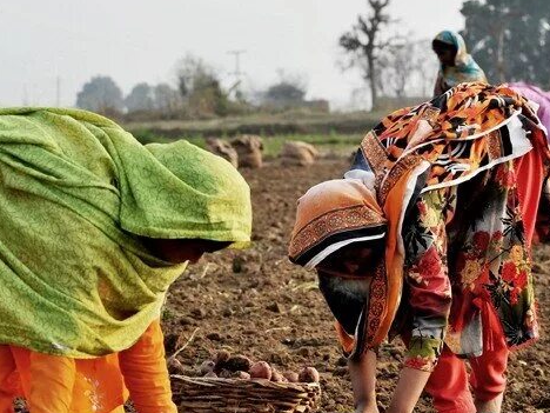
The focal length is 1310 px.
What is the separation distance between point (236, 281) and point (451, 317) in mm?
3444

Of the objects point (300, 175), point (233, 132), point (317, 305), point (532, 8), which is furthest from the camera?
point (532, 8)

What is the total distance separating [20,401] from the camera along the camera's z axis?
509 cm

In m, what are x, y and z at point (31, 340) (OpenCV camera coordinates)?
(-0.59, 0.32, 3.16)

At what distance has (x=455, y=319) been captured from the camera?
14.6 ft

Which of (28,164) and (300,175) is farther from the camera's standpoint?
(300,175)

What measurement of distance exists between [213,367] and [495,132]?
50.9 inches

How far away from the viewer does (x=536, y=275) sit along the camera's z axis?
795cm

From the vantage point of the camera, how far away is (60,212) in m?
3.23

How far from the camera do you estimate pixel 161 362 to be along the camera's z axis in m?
3.62

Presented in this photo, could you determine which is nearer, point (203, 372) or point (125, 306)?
point (125, 306)

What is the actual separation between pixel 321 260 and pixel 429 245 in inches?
13.2

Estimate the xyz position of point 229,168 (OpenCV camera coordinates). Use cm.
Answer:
(-11, -9, 328)

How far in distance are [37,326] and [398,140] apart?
1595 millimetres

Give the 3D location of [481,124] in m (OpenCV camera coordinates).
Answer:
(0.67, -0.27, 4.27)

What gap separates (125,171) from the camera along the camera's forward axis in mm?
3305

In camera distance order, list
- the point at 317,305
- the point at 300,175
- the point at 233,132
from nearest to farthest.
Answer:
the point at 317,305
the point at 300,175
the point at 233,132

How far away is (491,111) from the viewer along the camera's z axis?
4324mm

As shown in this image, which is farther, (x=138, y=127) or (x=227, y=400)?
(x=138, y=127)

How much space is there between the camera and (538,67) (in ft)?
180

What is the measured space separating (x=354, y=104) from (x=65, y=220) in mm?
48594

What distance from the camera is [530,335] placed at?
455 centimetres

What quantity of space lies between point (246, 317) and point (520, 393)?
5.97 ft
